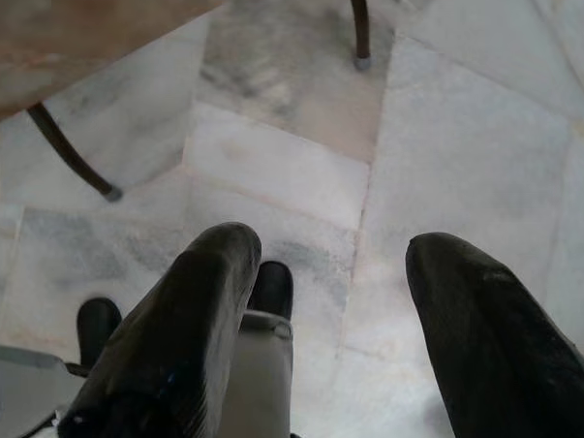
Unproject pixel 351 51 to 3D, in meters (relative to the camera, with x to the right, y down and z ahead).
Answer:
(0.099, -0.281, 0.651)

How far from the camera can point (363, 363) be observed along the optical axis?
62.5cm

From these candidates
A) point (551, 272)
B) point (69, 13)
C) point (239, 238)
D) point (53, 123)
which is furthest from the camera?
point (551, 272)

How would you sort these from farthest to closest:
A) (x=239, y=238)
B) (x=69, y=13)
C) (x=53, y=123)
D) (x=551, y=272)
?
(x=551, y=272), (x=53, y=123), (x=69, y=13), (x=239, y=238)

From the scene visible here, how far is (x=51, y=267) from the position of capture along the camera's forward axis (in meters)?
0.637

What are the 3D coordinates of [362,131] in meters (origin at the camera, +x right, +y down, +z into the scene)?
(0.118, -0.145, 0.645)

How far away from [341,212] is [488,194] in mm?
250

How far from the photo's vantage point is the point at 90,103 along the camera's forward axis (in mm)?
650

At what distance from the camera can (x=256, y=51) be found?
652mm

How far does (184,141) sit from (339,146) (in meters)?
0.257

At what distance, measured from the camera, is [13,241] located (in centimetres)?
64.1

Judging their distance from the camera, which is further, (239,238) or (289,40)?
(289,40)

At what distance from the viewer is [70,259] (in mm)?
637

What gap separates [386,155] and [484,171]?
0.168m

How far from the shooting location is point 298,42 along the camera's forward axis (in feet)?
2.141

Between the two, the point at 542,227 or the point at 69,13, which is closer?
the point at 69,13

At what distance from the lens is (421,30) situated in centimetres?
65.4

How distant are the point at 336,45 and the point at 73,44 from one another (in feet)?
1.382

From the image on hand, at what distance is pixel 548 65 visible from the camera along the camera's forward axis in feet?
2.148

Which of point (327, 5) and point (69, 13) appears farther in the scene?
point (327, 5)

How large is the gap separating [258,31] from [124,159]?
1.013ft

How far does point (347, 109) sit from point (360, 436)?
0.534 m

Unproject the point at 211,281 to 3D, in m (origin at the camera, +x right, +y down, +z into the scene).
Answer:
(-0.014, 0.011, 0.069)
